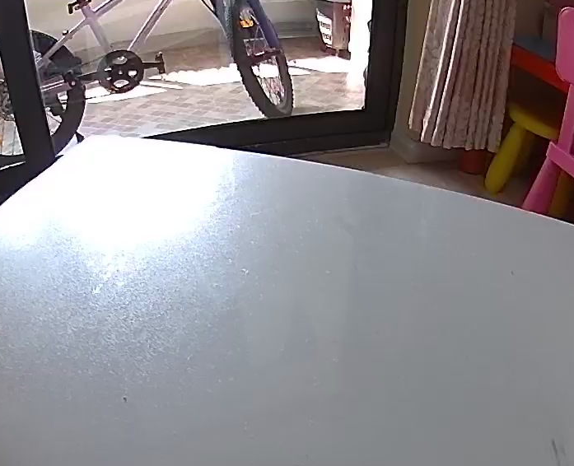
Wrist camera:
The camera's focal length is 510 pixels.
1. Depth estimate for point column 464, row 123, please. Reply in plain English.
From where the picture was taken, point column 464, row 123 is about 1.408 metres away.
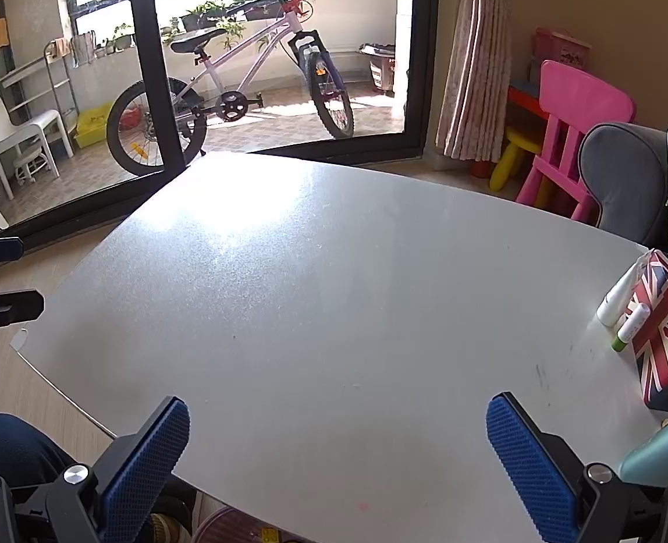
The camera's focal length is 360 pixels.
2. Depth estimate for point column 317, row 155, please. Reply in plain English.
From where the picture was taken, point column 317, row 155 is about 1.544 metres away.
